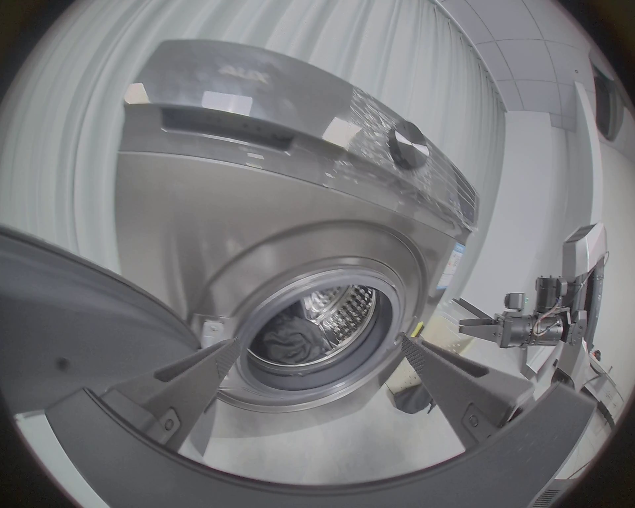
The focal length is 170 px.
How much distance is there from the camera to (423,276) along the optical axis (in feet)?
0.978

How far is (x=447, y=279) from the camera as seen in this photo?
34.5 cm

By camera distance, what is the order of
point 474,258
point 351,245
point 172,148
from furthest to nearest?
point 474,258
point 351,245
point 172,148

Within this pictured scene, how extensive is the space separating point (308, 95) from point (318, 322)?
22.97 inches

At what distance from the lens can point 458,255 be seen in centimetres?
32.7

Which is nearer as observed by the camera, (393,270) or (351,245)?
(351,245)

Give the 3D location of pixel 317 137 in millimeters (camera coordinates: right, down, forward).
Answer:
(1, -102, 135)

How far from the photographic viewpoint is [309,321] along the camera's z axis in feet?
1.573

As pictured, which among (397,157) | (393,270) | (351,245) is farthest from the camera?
(393,270)

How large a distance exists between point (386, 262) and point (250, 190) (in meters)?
0.210

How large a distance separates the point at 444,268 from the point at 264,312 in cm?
35.9

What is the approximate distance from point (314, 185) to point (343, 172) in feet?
0.109

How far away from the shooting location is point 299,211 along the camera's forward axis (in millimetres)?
167

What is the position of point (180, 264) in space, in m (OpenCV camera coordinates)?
(-0.136, 0.012, 0.143)

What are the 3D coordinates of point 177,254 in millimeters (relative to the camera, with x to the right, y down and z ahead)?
(-135, 2, 139)

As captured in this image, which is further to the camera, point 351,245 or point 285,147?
point 351,245

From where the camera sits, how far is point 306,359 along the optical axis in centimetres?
40.5

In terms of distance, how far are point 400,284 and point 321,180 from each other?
230 millimetres

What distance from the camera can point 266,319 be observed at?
0.205m

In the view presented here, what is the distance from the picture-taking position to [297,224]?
0.565ft

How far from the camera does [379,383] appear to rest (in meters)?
0.444

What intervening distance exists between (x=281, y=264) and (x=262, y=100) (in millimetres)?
162
